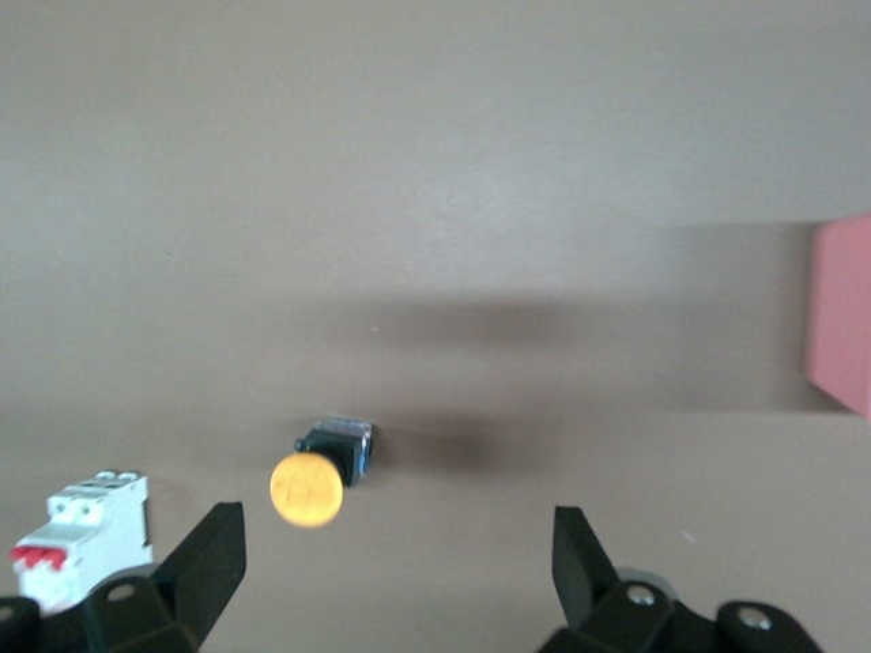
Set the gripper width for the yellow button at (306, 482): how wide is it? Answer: 1.5 in.
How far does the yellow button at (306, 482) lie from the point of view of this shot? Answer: 10.5 in.
